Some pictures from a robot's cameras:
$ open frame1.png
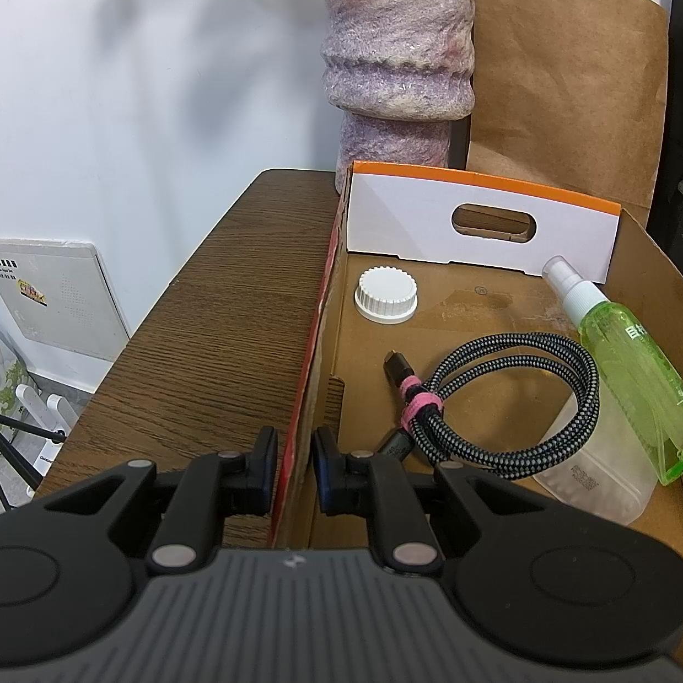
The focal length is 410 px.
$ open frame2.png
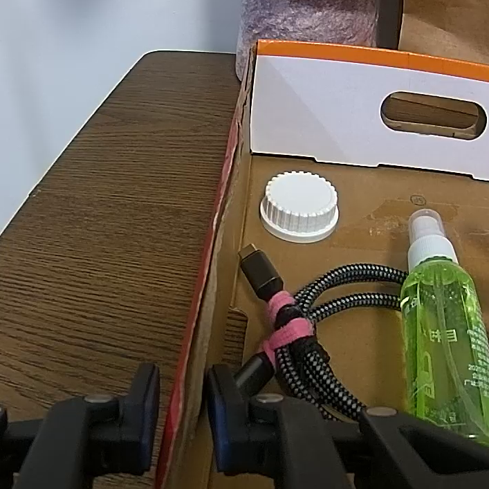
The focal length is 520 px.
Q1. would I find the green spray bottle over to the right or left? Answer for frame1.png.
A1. right

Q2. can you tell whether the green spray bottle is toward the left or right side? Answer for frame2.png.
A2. right

